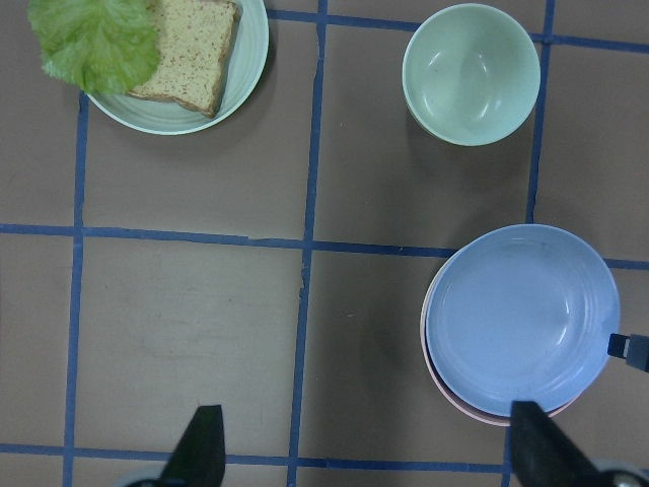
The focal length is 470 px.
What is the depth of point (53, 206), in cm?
49.5
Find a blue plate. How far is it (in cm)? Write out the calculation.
Location: (521, 306)
Edge pixels: (425, 333), (618, 305)
Size in pixels = √((618 - 425)² + (333 - 305)²) = 195 px
Physical size ≈ 20.1 cm
Distance from the camera = focal length × physical size / size in pixels = 470 × 20.1 / 195 = 48.4 cm
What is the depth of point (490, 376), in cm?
51.5
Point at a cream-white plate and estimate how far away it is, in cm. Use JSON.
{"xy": [154, 117], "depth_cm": 48.6}
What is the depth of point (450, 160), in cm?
51.4
